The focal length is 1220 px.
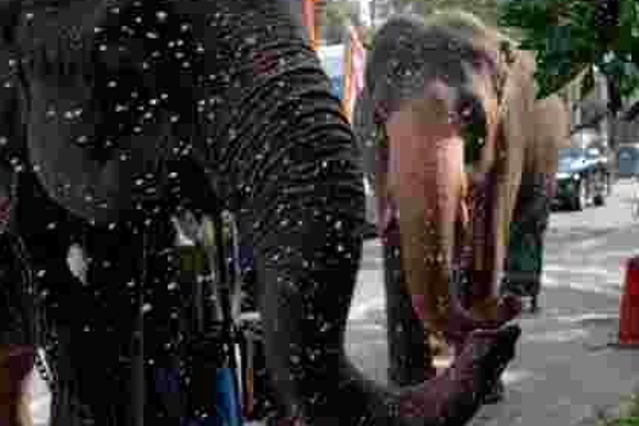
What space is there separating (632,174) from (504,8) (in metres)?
49.6

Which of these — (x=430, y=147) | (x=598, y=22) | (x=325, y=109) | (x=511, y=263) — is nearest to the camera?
(x=325, y=109)

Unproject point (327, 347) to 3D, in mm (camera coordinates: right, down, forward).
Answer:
(18, 303, 2764)

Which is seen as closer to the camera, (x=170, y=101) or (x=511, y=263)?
(x=170, y=101)

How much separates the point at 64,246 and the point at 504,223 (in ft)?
16.6

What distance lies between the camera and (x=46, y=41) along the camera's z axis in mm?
3108

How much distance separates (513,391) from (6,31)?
6.37m

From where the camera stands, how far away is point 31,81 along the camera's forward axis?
10.3 ft

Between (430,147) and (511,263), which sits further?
(511,263)

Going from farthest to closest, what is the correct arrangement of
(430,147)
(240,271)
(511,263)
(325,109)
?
(511,263) > (430,147) > (240,271) > (325,109)

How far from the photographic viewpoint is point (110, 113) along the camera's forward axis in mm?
3030

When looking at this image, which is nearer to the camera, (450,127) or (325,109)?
(325,109)

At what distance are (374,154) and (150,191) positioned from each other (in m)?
5.09

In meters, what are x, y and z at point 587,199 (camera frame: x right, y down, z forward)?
(6.95, -0.38, 31.33)

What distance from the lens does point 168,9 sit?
9.88 ft

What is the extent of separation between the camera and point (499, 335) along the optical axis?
293 centimetres

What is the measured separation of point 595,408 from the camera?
27.2 feet

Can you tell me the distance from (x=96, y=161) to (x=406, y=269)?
387 cm

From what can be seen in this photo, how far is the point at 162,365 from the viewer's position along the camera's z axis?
177 inches

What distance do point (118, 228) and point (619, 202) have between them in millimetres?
30963

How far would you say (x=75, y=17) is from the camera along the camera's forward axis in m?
3.07

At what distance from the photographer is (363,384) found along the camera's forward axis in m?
2.84

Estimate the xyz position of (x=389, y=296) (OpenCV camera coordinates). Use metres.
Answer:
(0.46, 0.54, 7.95)
